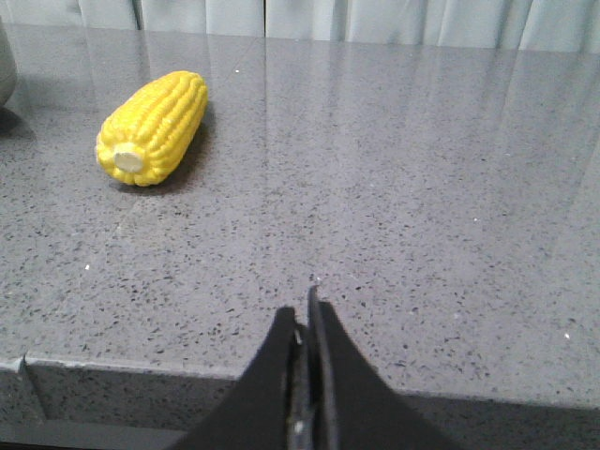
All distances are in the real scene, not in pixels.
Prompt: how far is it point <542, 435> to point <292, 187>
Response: 19.5 cm

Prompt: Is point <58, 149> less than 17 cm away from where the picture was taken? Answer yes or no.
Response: no

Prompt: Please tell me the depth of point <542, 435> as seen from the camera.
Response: 18.2 cm

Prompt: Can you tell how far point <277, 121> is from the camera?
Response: 41.8 cm

